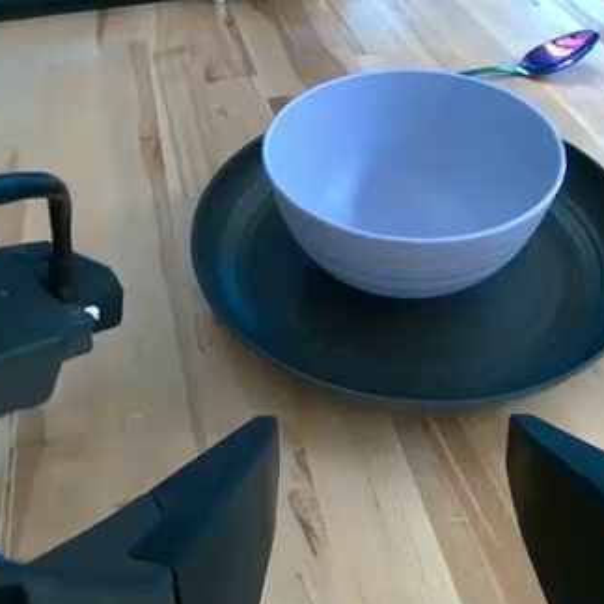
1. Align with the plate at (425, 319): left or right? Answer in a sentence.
To center on the plate at (425, 319), the arm must translate right.
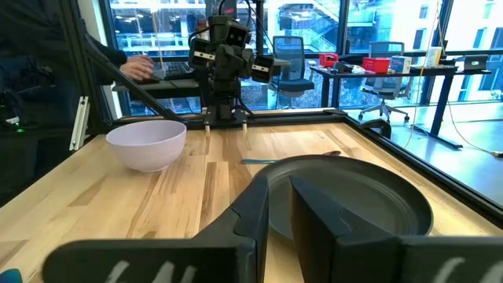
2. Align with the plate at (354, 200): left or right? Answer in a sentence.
To center on the plate at (354, 200), the arm must translate right.
